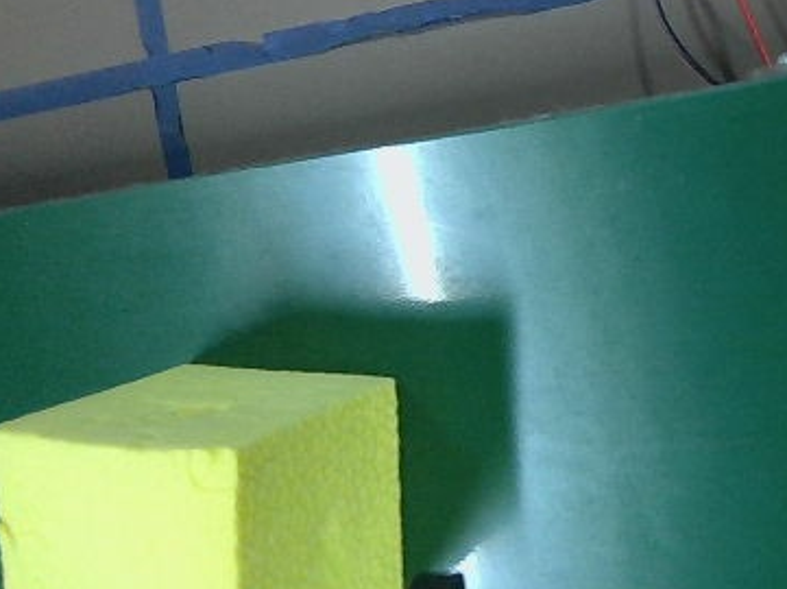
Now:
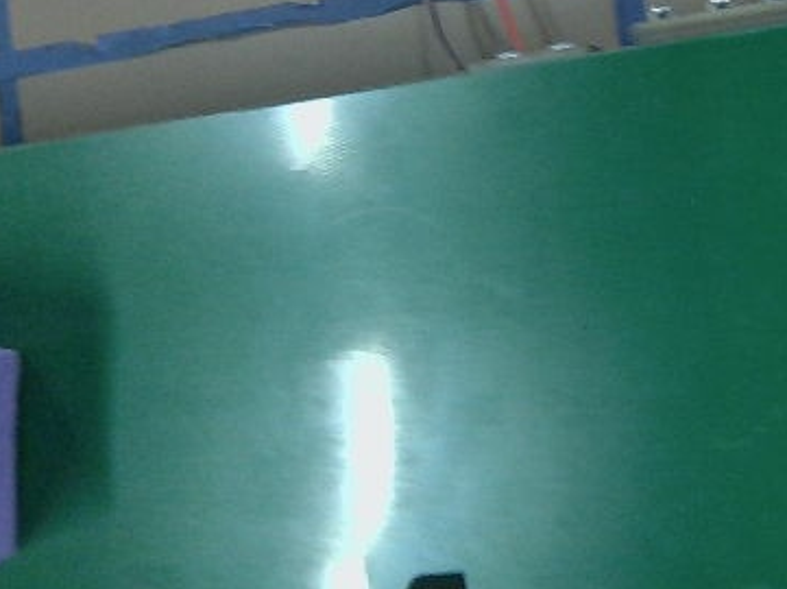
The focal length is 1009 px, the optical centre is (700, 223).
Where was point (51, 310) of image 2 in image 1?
[275, 351]
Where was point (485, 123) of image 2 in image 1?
[773, 135]
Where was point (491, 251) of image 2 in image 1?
[784, 281]
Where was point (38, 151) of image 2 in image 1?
[250, 177]
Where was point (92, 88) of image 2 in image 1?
[263, 91]
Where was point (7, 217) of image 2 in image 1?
[219, 250]
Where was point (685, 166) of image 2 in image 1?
out of view
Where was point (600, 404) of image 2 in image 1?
out of view
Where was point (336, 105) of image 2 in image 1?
[595, 119]
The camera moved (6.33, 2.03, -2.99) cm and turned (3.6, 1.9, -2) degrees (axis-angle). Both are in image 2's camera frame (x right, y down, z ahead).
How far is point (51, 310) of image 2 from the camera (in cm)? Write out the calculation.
In image 1: (275, 351)
Lens distortion: small
Corrected for the turn = (275, 351) rotated by (-3.6, -1.9, 2) degrees = (225, 402)
Disparity in x = 225 − 51 = 174 px
Pixels from centre = 225 − 700 = -475 px
Depth = (focal length × move right − pixels from centre × move ahead) ÷ disparity = (1009 × 6.33 − (-475) × (-2.99)) ÷ 174 = (6386.97 − 1420.25) ÷ 174 = 4966.72 ÷ 174 = 28.5 cm
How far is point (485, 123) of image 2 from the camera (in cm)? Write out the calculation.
In image 1: (773, 135)
Lens distortion: small
Corrected for the turn = (773, 135) rotated by (-3.6, -1.9, 2) degrees = (741, 201)
Disparity in x = 741 − 485 = 256 px
Pixels from centre = 741 − 700 = 41 px
Depth = (focal length × move right − pixels from centre × move ahead) ÷ disparity = (1009 × 6.33 − 41 × (-2.99)) ÷ 256 = (6386.97 − (-122.59)) ÷ 256 = 6509.56 ÷ 256 = 25.4 cm
